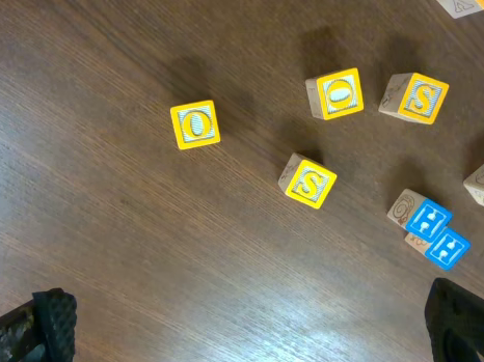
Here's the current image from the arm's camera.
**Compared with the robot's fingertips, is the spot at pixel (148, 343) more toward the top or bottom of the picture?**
Bottom.

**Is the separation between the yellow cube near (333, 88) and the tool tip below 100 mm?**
No.

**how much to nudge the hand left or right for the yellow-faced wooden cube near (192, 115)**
Left by 33 mm.

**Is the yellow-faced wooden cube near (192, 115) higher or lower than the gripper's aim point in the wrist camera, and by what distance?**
Up by 14 mm.

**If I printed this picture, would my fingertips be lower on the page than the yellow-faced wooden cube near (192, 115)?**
Yes.

